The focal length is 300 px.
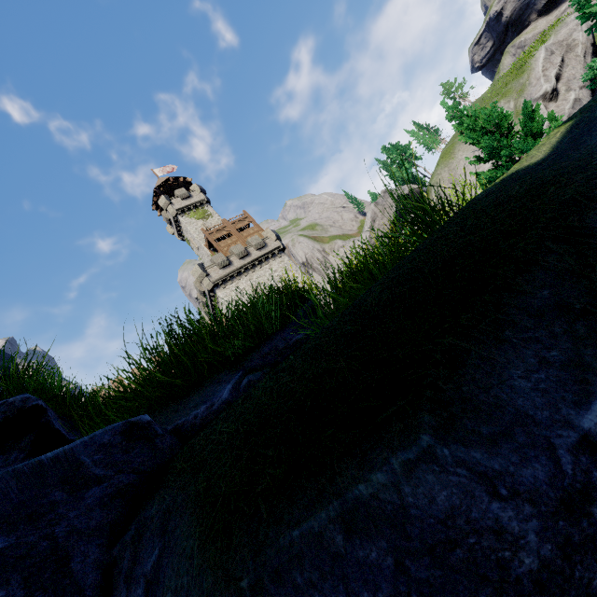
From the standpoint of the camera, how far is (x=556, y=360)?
91 cm

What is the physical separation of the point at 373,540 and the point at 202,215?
46225 mm

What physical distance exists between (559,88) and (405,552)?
47.9 metres

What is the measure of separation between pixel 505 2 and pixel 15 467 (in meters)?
91.0

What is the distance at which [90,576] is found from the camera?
141cm

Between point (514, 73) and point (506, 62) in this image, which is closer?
point (514, 73)

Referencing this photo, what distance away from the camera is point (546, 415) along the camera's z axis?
0.81 metres

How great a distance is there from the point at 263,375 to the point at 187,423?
79cm

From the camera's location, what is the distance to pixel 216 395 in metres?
2.81

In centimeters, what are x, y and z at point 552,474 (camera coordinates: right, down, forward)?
(62, 43, 73)

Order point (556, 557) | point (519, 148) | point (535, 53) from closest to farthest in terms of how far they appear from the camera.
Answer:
1. point (556, 557)
2. point (519, 148)
3. point (535, 53)

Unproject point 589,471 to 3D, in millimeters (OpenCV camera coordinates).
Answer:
(694, 413, 713)

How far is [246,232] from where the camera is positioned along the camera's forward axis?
38.8 meters

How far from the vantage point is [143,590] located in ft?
4.53

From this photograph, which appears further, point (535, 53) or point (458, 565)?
point (535, 53)

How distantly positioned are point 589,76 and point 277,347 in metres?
11.2

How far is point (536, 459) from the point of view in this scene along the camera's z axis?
2.48 feet

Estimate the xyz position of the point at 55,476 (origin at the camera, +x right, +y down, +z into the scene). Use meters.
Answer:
(-1.38, 1.01, 1.69)

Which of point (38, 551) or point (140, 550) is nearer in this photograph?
point (38, 551)

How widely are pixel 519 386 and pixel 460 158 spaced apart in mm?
46895

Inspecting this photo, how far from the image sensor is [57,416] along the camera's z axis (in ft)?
13.1

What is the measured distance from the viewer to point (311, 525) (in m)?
0.88

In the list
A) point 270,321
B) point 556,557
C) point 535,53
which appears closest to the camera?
point 556,557
